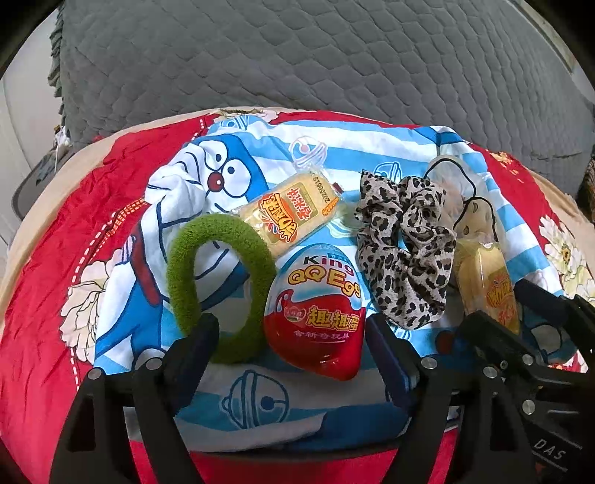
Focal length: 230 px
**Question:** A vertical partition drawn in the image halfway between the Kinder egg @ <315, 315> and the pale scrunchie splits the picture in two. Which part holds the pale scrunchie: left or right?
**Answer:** Right

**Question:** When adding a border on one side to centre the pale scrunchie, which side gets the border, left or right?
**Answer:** Right

